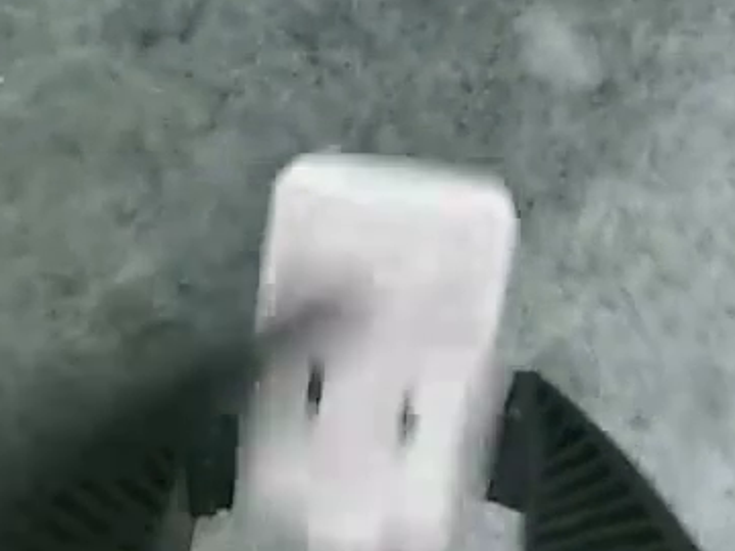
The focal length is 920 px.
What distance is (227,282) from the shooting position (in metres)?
0.150

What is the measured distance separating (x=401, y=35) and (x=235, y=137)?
30mm

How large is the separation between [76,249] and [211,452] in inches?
1.99

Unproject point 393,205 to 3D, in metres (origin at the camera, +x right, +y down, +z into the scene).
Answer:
(0.003, -0.009, 0.115)

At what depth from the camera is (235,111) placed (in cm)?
14.1

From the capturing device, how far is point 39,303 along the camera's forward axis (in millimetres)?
149

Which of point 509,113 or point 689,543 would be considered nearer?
point 689,543

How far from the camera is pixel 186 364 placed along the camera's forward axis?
0.155m

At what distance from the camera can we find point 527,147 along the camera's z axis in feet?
0.483

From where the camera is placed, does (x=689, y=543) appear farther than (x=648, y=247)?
No

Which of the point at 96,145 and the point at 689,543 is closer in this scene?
the point at 689,543

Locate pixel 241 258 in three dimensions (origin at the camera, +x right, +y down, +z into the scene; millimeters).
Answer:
(-21, -3, 149)

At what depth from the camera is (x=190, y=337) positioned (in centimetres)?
15.3

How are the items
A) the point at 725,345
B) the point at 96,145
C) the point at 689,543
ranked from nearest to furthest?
the point at 689,543, the point at 96,145, the point at 725,345

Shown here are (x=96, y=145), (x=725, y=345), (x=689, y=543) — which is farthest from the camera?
(x=725, y=345)

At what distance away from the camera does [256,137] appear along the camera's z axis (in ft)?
0.469

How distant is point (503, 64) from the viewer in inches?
5.62

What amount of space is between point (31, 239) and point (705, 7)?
11.1 centimetres

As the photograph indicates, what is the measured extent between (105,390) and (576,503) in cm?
8.5

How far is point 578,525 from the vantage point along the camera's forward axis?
0.100 m

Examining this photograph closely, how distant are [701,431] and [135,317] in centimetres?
10.1

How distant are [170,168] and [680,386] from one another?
9.5cm

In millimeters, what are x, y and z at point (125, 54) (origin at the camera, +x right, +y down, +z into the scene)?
(-37, -33, 137)
